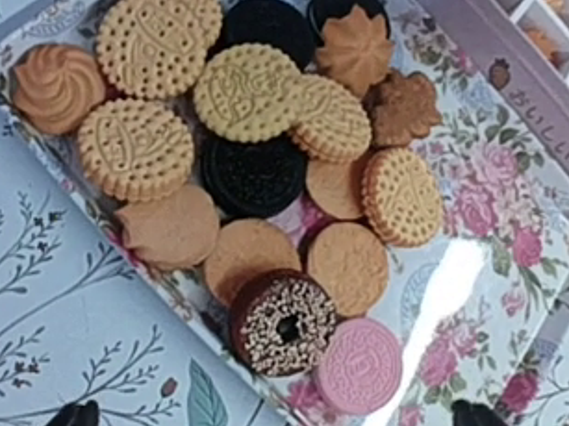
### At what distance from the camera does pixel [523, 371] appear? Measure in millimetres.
315

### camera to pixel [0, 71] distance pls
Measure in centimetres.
24.0

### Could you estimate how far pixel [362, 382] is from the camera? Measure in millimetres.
276

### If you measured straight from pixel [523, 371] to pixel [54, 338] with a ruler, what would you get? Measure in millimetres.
232

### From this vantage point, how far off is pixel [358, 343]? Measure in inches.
11.0

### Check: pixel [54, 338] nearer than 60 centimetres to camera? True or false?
true

